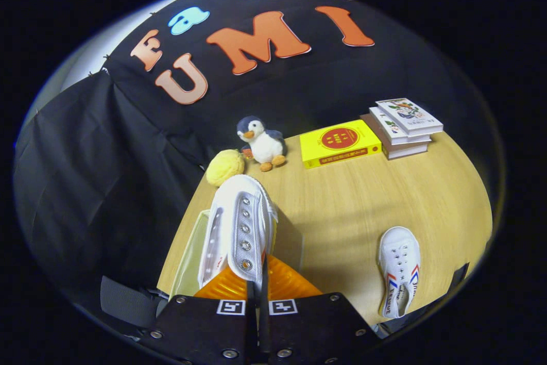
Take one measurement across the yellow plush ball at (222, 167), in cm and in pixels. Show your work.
Actual span ≈ 18.3 cm
Opposite edges: (204, 177), (243, 156)
Span in pixels = √((243 - 204)² + (177 - 156)²) = 44 px
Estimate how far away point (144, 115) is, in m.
0.890
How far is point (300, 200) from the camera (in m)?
0.465
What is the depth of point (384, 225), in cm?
28.8
